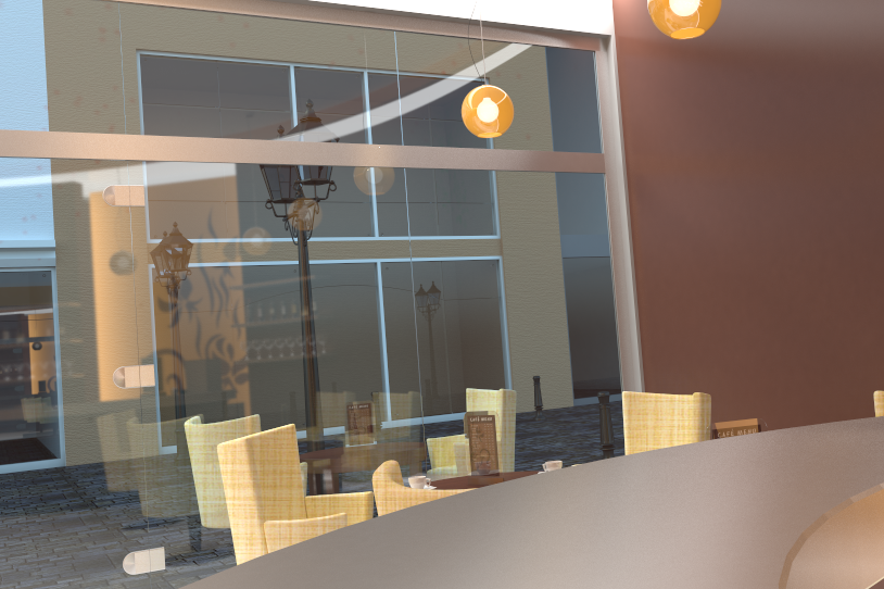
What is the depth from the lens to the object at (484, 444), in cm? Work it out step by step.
Edge pixels: (479, 412), (484, 477)
Real size across the line of sight ≈ 30.1 cm
Apparent size = √((484 - 479)² + (477 - 412)²) = 65 px
Focal length ≈ 960 px
Distance = focal length × real size / apparent size = 960 × 30.1 / 65 = 444.6 cm
